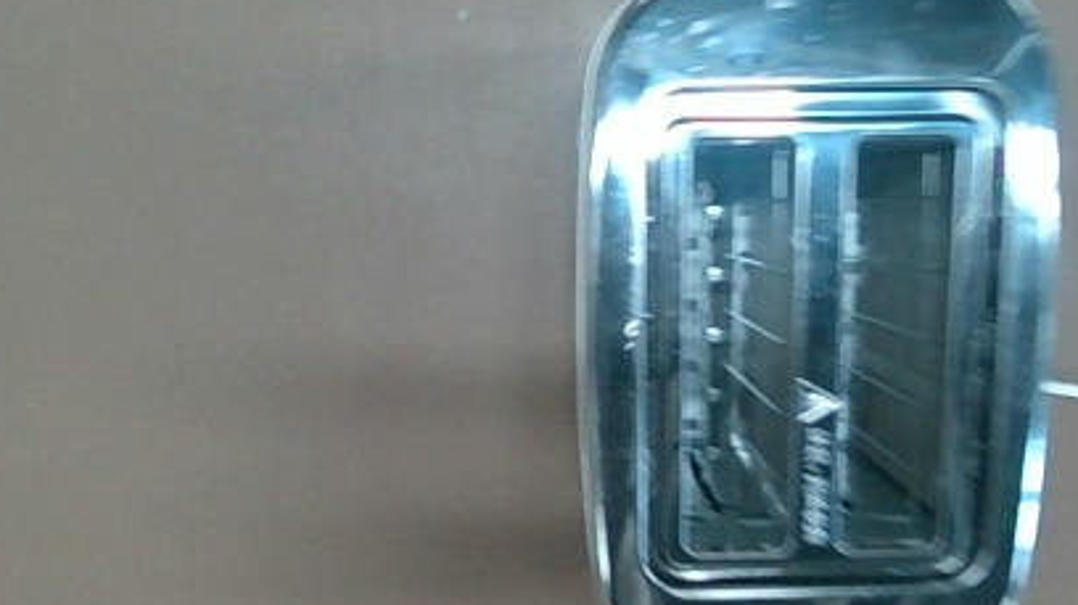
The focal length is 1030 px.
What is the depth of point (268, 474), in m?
0.535
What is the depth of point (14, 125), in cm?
50.3
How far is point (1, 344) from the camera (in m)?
0.521
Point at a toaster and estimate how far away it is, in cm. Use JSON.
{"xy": [820, 320], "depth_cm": 34.0}
